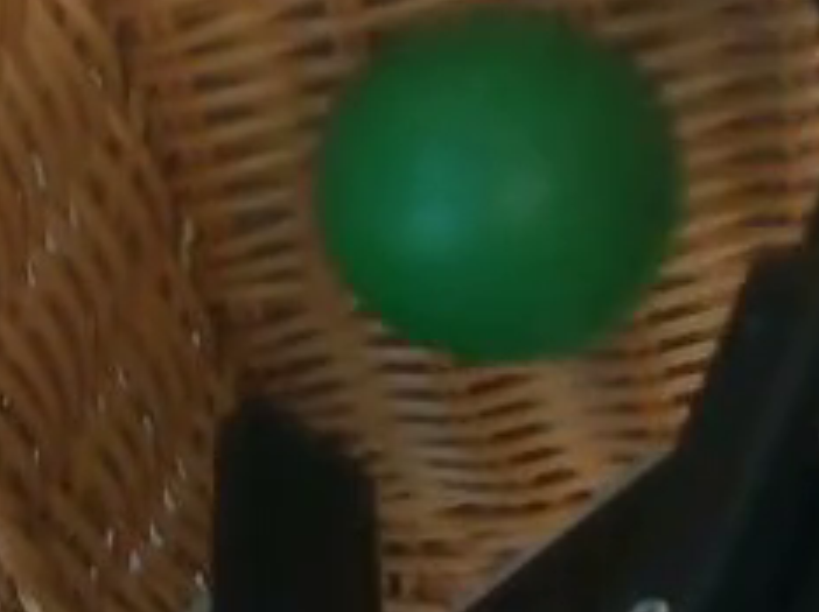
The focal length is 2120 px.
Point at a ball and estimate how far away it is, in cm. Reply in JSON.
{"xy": [502, 183], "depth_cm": 24.9}
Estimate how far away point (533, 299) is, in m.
0.256
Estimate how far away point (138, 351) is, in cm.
29.5
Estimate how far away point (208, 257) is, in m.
0.298
